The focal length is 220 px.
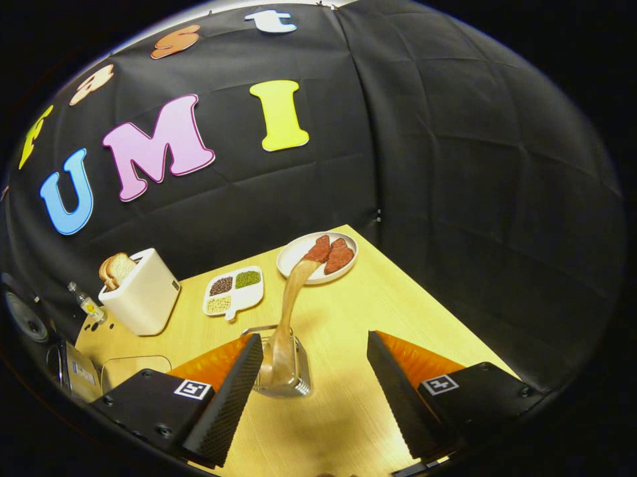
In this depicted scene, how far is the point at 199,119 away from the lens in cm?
49.0

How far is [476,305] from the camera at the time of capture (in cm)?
67.5

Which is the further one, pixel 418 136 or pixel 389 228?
pixel 389 228

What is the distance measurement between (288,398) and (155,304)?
0.397 metres

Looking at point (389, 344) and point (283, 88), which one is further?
point (283, 88)

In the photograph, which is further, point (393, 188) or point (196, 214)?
point (393, 188)

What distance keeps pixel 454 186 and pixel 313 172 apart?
0.507 metres

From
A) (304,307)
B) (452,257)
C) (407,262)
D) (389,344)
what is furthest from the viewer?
(407,262)

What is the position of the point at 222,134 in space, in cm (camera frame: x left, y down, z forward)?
(29.8, -37.4, 54.7)

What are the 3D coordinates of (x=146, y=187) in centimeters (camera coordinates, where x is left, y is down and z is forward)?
(54.7, -19.3, 49.5)

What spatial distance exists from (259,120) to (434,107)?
594 mm

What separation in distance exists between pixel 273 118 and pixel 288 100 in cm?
10.1

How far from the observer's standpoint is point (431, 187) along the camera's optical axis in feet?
2.232

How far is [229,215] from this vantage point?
662 millimetres

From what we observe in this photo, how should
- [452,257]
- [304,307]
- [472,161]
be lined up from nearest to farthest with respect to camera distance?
[304,307] → [472,161] → [452,257]

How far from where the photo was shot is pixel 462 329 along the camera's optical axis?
0.831 feet

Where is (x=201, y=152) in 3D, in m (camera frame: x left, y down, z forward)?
(0.362, -0.308, 0.541)

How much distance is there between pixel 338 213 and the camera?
0.839 metres

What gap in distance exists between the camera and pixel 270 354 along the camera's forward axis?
207 mm

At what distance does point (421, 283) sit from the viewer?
0.888m

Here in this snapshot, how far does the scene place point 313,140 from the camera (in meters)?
0.678

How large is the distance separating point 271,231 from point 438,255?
0.667 m

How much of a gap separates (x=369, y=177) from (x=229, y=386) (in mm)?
889
